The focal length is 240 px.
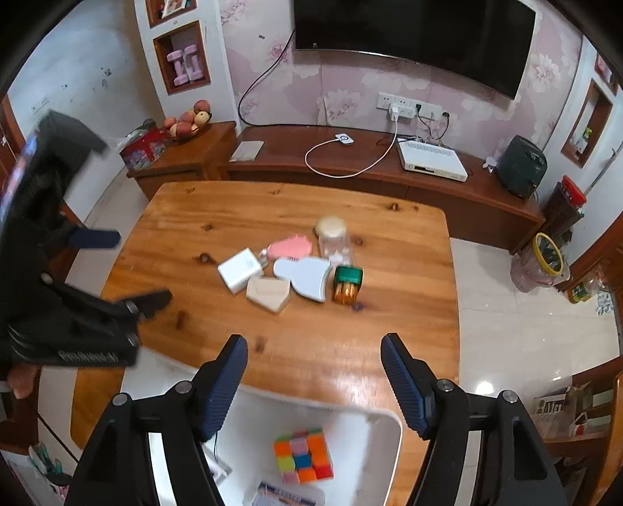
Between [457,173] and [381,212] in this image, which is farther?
[457,173]

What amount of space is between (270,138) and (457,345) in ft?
3.803

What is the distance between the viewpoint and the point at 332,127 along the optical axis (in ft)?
3.540

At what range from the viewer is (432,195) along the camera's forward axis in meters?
0.924

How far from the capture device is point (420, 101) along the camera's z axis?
33.20 inches

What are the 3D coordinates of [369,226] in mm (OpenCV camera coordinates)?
(91, -81, 392)

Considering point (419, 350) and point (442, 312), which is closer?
point (419, 350)

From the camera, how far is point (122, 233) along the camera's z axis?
1227 millimetres

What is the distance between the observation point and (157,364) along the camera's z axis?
0.250 metres

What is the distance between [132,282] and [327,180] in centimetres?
82.9

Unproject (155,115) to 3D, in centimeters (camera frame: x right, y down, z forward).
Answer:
(-162.6, -162.4, 162.9)

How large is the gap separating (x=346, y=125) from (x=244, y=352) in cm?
127.0

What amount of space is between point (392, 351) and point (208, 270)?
32.8 centimetres

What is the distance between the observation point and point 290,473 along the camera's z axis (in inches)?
7.08

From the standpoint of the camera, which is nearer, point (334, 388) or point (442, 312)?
point (334, 388)

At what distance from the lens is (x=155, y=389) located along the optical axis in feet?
0.801

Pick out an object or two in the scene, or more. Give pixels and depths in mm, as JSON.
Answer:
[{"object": "white tray", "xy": [370, 436], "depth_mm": 237}, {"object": "colour cube", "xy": [304, 455], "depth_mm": 190}, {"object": "table", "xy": [351, 218], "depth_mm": 400}, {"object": "white charger", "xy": [240, 269], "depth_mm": 324}]

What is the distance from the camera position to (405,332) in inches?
12.05
